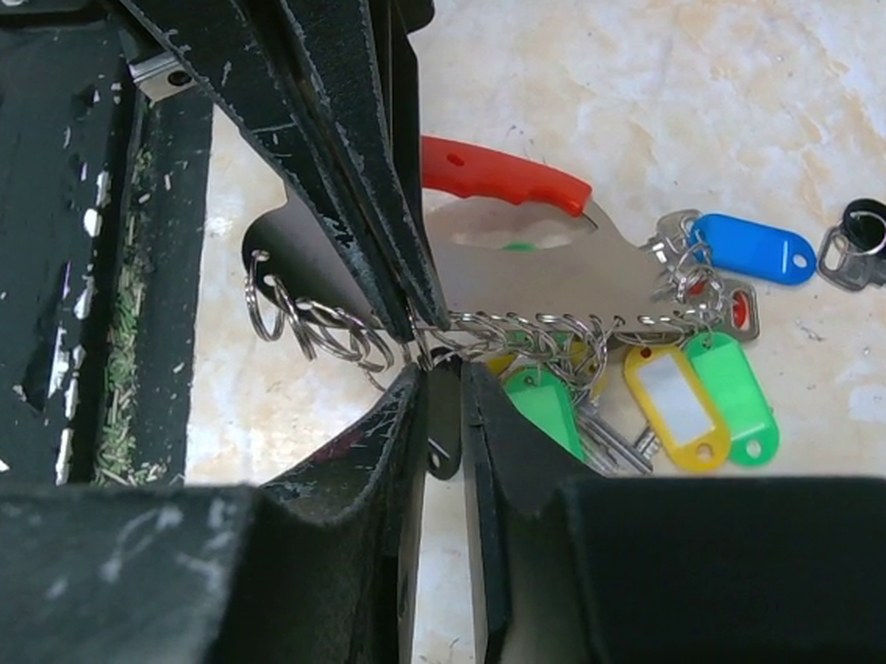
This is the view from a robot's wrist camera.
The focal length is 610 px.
If the goal is to get the yellow tag at [683, 414] farther from the photo's vertical midline, should I tap its right or left side?
left
In the camera's view, which way, right or left, should the glossy green tag at [718, 358] be pushed to move it away from the gripper?
right
